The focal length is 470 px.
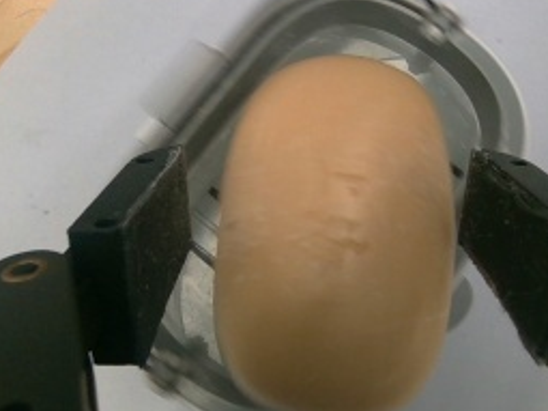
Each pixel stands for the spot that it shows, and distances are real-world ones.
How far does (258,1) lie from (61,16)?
0.267ft

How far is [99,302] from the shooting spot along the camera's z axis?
75 mm

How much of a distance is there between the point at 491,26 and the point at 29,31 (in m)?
0.184

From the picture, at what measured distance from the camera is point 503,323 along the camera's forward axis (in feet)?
0.531

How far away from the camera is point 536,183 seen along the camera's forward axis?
8.4 centimetres

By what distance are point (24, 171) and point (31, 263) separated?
12.8 centimetres

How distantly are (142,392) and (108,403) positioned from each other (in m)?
0.013

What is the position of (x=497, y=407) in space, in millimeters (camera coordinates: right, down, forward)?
(78, 70, 159)

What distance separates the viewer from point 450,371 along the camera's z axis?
6.39 inches

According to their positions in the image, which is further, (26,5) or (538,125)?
(26,5)

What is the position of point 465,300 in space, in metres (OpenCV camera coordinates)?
(0.068, 0.034, 0.164)

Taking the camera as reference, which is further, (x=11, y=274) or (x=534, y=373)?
(x=534, y=373)

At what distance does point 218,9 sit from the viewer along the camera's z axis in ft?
0.604

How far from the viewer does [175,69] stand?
18.4cm

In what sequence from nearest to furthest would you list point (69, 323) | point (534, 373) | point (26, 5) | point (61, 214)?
point (69, 323)
point (534, 373)
point (61, 214)
point (26, 5)

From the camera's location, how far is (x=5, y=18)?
0.708 ft

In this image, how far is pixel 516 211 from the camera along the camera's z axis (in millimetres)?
83
